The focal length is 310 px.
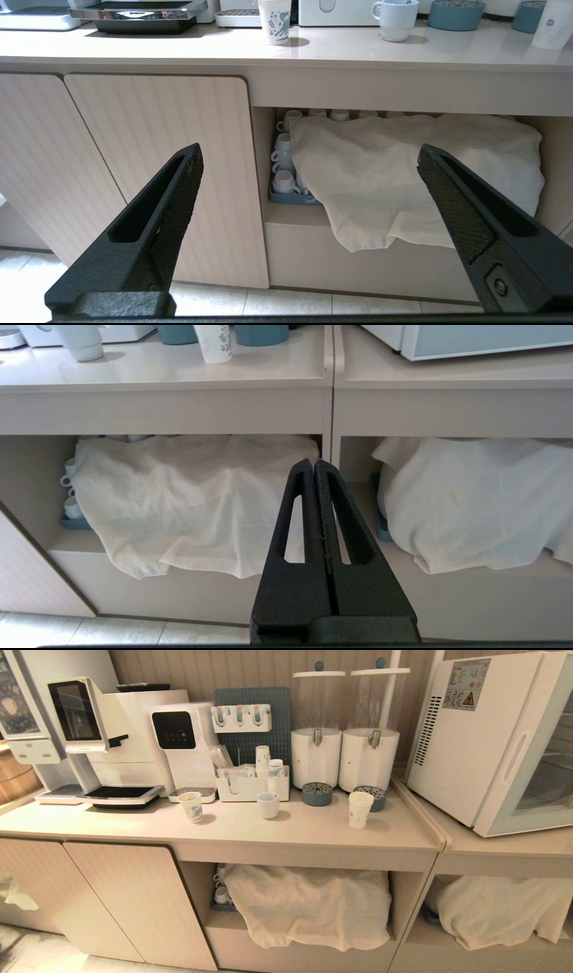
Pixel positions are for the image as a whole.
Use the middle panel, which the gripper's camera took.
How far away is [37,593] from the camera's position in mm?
1046

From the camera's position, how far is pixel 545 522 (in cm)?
72.0

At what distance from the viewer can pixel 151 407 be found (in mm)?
553

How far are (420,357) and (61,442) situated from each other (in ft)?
3.319

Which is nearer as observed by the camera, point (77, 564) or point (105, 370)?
point (105, 370)

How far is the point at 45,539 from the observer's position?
0.900 m

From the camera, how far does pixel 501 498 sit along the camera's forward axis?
0.702 meters

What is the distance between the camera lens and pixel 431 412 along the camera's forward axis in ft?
1.648

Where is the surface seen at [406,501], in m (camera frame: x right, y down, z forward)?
(0.287, 0.034, 0.738)

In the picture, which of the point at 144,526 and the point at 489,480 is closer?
the point at 489,480

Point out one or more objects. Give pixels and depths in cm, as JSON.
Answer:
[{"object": "cup", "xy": [213, 337], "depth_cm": 54.0}]

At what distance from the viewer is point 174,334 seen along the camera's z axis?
2.239 ft

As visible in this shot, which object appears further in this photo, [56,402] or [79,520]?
[79,520]

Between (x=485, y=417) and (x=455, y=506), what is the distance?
29.1 cm

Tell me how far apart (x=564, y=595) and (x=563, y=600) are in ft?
0.085

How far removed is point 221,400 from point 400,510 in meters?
0.493

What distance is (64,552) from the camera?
893 millimetres

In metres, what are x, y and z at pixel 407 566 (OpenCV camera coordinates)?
(0.310, 0.204, 0.788)
